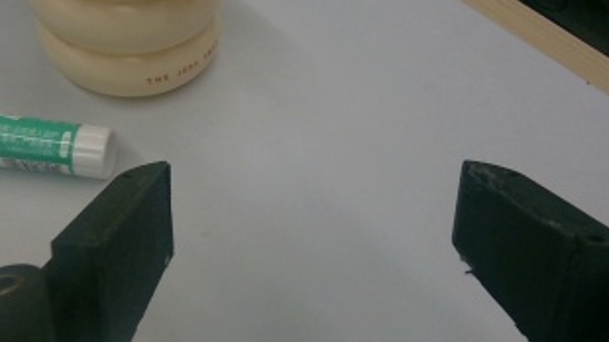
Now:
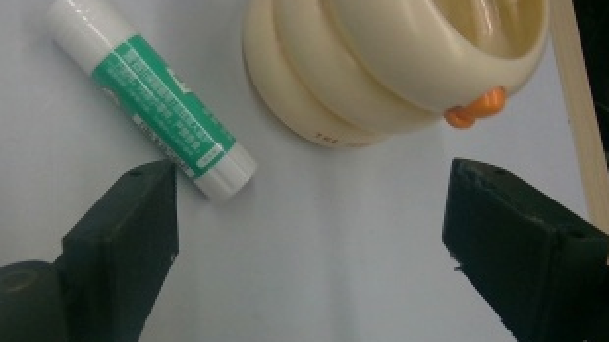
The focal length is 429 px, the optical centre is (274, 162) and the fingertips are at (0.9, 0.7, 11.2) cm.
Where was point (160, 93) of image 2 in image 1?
out of view
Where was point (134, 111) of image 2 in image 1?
out of view
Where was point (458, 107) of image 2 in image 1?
out of view
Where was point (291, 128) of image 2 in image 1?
[132, 95]
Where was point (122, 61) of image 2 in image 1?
out of view
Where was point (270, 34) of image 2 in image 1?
[56, 41]
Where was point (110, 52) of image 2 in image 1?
out of view
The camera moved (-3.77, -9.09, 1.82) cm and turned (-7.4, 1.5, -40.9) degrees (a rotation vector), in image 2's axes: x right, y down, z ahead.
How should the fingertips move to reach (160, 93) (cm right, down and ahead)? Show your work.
Match in image 1: out of view, so can't triangulate
Depth ≈ 16.1 cm
Right of the camera = (x - centre x) * depth / focal length = (160 - 274) * 16.1 / 429 = -4.3 cm
Down from the camera = (y - centre y) * depth / focal length = (93 - 162) * 16.1 / 429 = -2.6 cm
From the fingertips = (right, down, depth) - fingertips = (-4.3, -2.6, 16.1) - (0.9, 0.7, 11.2) = (-5.2, -3.3, 4.9) cm
Between the fingers? no
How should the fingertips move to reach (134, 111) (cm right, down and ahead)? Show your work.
Match in image 1: out of view, so can't triangulate
Depth ≈ 16.3 cm
Right of the camera = (x - centre x) * depth / focal length = (134 - 274) * 16.3 / 429 = -5.3 cm
Down from the camera = (y - centre y) * depth / focal length = (111 - 162) * 16.3 / 429 = -1.9 cm
From the fingertips = (right, down, depth) - fingertips = (-5.3, -1.9, 16.3) - (0.9, 0.7, 11.2) = (-6.2, -2.6, 5.1) cm
Between the fingers? no
